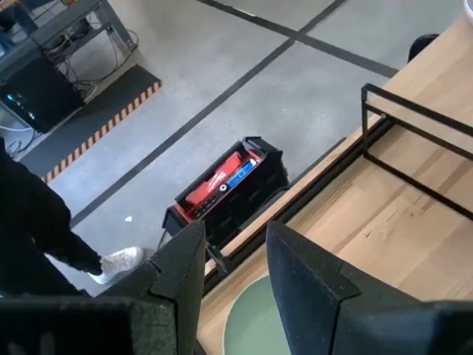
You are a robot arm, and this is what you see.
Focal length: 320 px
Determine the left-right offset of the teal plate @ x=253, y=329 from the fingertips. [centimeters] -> 5.5 cm right.
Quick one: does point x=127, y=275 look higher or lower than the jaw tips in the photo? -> Lower.
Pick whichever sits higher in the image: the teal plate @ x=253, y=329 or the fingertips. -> The fingertips.
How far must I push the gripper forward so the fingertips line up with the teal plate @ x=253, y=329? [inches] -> 11.3 in.
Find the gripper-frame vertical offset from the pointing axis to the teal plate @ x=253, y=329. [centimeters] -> 33.0 cm down.
